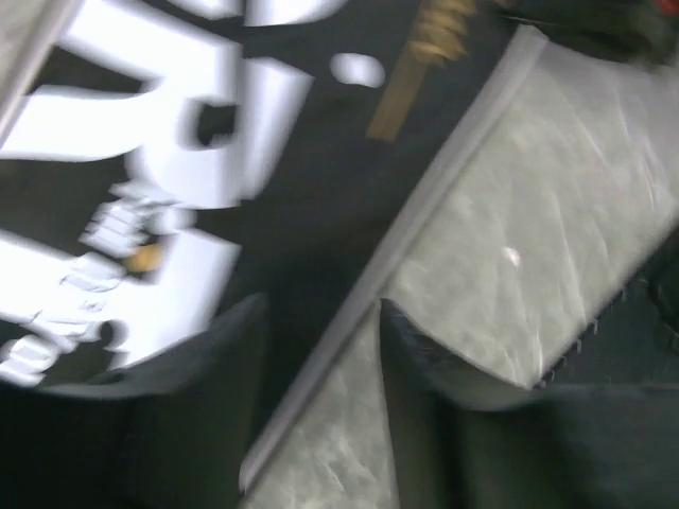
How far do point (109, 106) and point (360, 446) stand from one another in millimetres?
213

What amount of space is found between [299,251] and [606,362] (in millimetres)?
230

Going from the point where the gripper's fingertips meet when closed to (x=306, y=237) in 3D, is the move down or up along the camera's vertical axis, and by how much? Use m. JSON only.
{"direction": "up", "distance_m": 0.028}

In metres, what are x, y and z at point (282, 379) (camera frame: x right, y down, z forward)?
(-0.028, 0.062, 0.211)

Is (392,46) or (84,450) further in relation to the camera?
(392,46)

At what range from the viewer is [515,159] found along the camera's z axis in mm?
276

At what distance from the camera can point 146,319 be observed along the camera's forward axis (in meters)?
0.188

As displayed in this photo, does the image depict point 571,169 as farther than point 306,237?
Yes

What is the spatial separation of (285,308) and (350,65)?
0.132m

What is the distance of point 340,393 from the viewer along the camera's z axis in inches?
8.68

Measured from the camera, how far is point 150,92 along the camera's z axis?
0.201 m

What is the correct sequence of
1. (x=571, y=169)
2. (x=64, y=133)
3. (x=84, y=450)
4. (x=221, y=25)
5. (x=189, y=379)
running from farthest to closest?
1. (x=571, y=169)
2. (x=221, y=25)
3. (x=64, y=133)
4. (x=189, y=379)
5. (x=84, y=450)

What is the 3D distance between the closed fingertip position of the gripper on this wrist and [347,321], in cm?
7.9

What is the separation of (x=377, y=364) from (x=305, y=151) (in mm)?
121

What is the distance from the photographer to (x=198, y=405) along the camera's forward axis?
0.078 m

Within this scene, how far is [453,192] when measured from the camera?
25.7 cm

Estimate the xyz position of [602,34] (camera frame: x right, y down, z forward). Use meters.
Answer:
(0.143, -0.121, 0.223)

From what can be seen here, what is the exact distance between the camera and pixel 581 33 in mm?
230

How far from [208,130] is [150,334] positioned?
0.101m

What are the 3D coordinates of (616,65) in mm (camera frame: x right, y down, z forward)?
(218, -150, 321)

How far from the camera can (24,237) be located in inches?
7.02

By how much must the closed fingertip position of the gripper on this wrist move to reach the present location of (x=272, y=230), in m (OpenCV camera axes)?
(-0.027, -0.031, 0.059)

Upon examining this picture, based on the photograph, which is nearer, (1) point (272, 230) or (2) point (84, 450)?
(2) point (84, 450)

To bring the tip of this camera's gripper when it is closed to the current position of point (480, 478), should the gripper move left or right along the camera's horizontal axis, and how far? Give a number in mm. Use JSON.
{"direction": "right", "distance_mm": 25}

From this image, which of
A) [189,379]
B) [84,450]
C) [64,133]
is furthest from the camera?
[64,133]

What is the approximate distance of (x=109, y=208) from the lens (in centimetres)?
19.0

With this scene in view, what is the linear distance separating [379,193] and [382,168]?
0.046 ft
